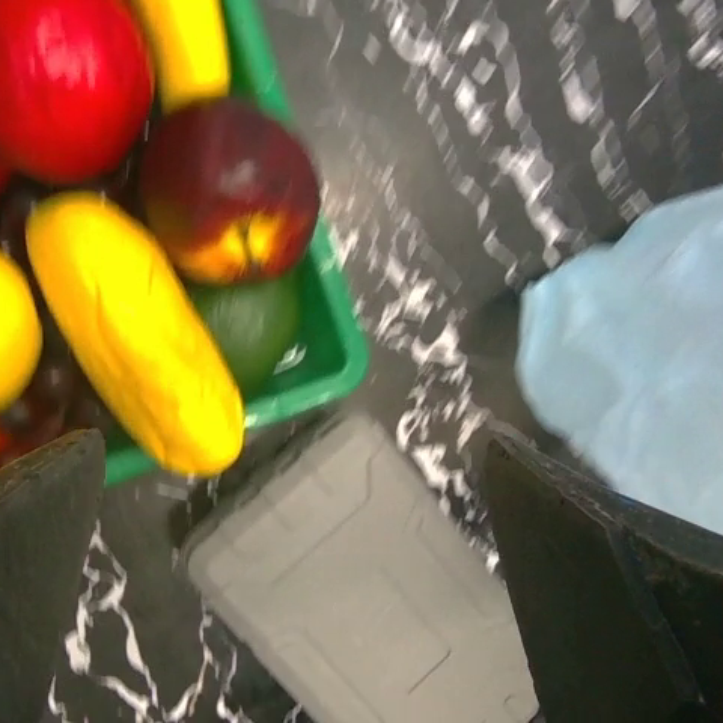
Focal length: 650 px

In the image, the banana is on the left.
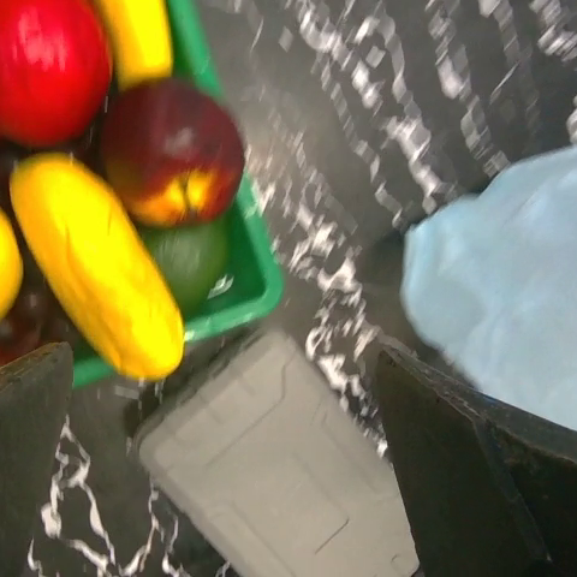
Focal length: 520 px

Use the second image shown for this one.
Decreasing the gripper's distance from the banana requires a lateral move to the left.
